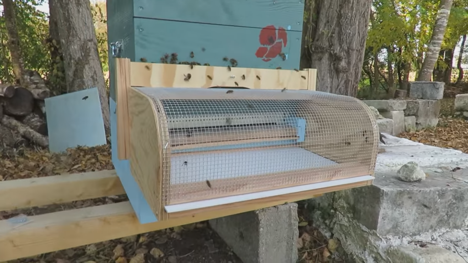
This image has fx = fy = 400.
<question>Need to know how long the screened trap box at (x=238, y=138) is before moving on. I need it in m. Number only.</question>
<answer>0.545</answer>
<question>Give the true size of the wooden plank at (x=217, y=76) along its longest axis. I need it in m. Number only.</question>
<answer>0.393</answer>
